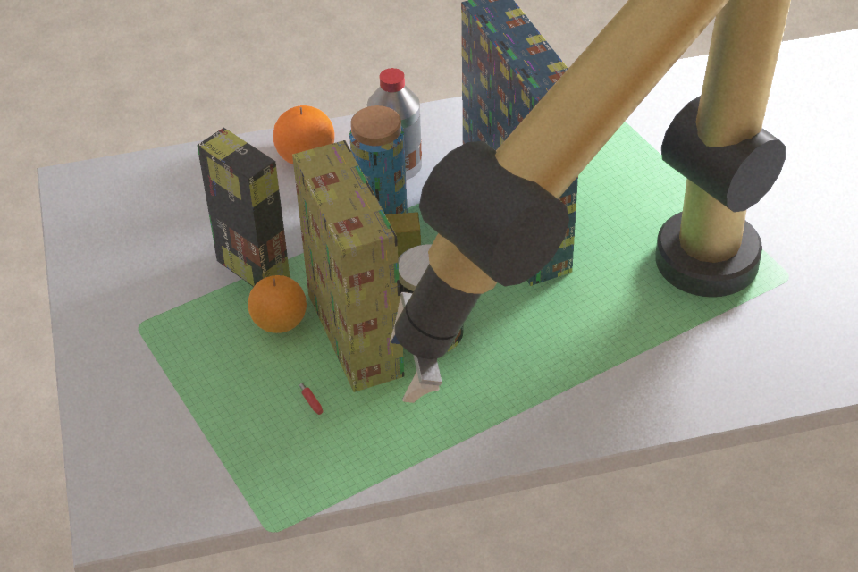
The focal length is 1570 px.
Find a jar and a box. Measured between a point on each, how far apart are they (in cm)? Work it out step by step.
Jar: pixel (381, 155), depth ≈ 179.8 cm
Box: pixel (243, 207), depth ≈ 173.6 cm
Difference in the image plane ≈ 16.3 cm
Depth difference = 179.8 - 173.6 = 6.2 cm
Total distance = √(difference in the image plane² + depth difference²) = √(16.3² + 6.2²) = 17.4 cm
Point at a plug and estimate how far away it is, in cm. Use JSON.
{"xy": [311, 399], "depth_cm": 170.1}
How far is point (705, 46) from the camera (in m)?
3.283
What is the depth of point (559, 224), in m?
1.394
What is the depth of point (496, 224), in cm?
134.9
